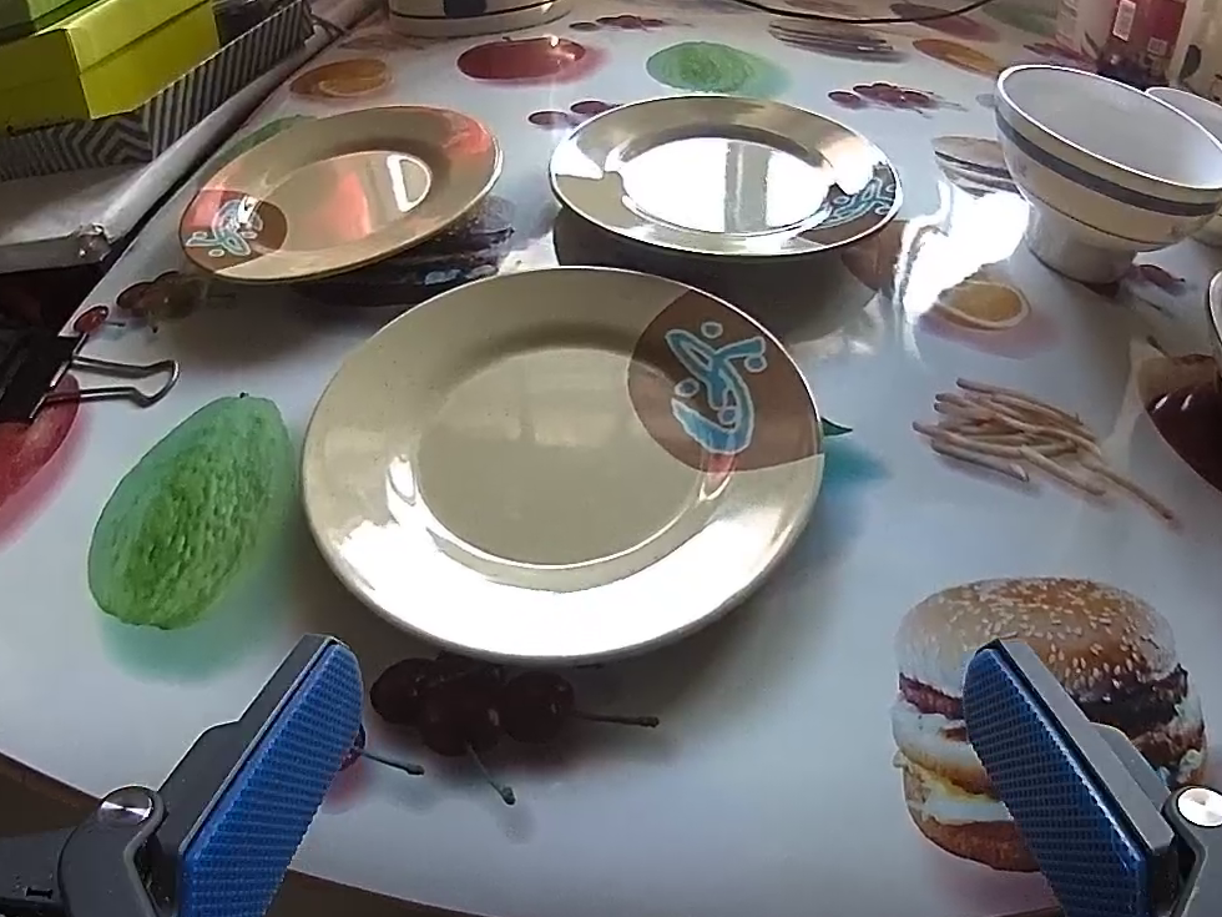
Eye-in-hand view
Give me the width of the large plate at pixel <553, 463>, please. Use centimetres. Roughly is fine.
14 centimeters

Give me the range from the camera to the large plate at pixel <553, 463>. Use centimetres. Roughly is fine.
22 centimeters

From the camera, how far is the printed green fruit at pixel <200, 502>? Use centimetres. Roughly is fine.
21 centimeters

